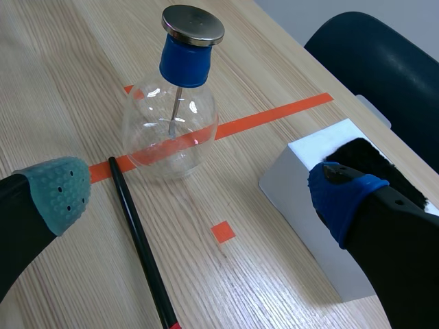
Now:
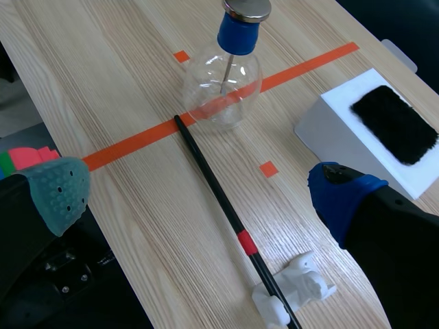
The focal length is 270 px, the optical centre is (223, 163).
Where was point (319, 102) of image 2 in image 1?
[286, 151]
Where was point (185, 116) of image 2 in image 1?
[123, 160]
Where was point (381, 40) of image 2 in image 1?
[355, 95]
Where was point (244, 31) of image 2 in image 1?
[192, 57]
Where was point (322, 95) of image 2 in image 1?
[290, 144]
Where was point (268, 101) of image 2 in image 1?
[230, 147]
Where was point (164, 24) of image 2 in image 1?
[120, 55]
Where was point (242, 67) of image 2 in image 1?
[192, 103]
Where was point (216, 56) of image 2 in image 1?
[160, 88]
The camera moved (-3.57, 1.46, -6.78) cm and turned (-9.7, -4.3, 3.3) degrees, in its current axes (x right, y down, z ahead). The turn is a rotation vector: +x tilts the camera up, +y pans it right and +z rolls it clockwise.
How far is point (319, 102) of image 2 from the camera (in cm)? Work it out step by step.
In image 1: (286, 151)
Lens distortion: small
Without the rotation = (286, 151) rotated by (9.7, 4.3, -3.3) degrees = (307, 99)
Parallax in x = 307 - 319 = -12 px
Pixels from centre = 307 - 223 = 84 px
Depth = (focal length * move right - pixels from centre * move ahead) / parallax = (270 * (-3.57) - 84 * (-6.78)) / (-12) = (-963.9 - (-569.52)) / (-12) = -394.38 / (-12) = 32.9 cm
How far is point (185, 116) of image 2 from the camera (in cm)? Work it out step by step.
In image 1: (123, 160)
Lens distortion: small
Without the rotation = (123, 160) rotated by (9.7, 4.3, -3.3) degrees = (143, 120)
Parallax in x = 143 - 185 = -42 px
Pixels from centre = 143 - 223 = -80 px
Depth = (focal length * move right - pixels from centre * move ahead) / parallax = (270 * (-3.57) - (-80) * (-6.78)) / (-42) = (-963.9 - 542.4) / (-42) = -1506.3 / (-42) = 35.9 cm
